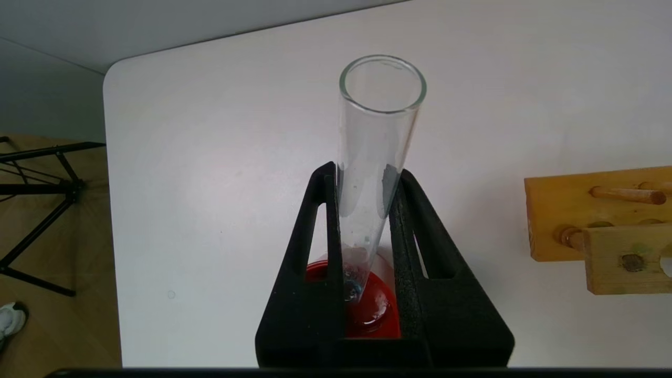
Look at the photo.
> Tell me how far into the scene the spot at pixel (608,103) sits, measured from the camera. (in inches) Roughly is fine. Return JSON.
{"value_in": 10}
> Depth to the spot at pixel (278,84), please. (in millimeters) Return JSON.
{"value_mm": 315}
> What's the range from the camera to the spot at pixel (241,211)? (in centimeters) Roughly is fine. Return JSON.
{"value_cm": 32}
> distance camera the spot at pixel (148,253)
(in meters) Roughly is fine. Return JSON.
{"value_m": 0.34}
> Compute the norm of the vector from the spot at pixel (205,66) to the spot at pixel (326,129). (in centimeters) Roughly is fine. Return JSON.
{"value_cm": 14}
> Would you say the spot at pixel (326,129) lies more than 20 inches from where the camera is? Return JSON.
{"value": false}
